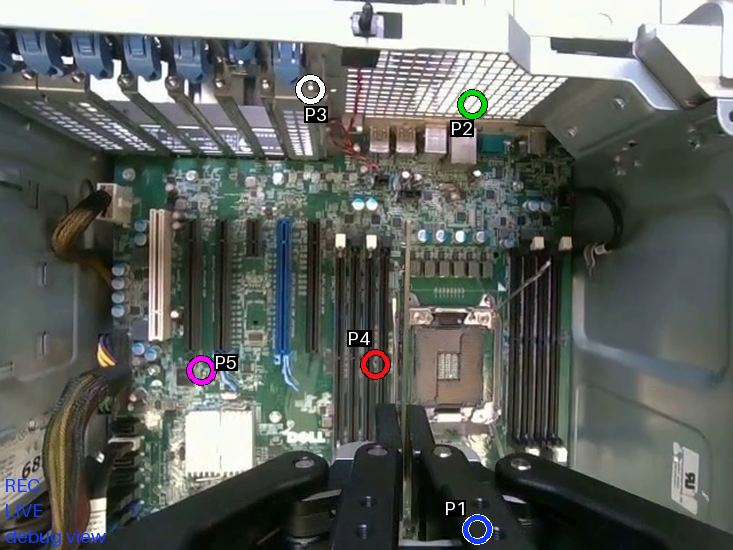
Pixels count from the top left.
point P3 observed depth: 20.4 centimeters
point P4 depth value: 31.5 centimeters
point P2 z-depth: 26.0 centimeters
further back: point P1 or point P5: point P5
